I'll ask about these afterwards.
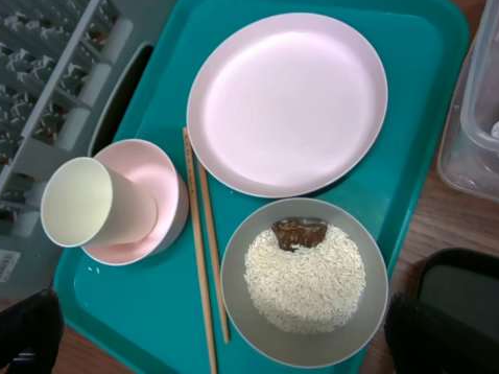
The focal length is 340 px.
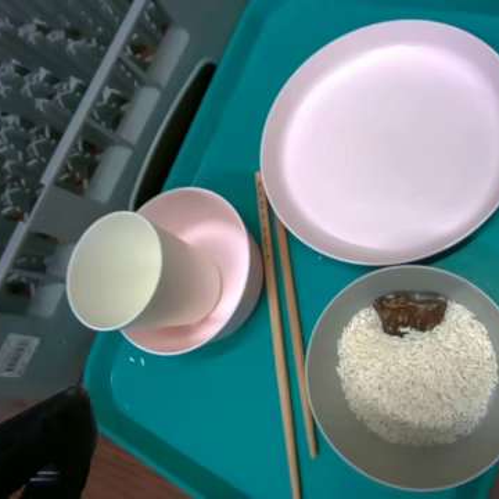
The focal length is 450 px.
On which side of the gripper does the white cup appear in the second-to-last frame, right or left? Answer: left
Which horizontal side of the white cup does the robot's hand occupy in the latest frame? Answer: right
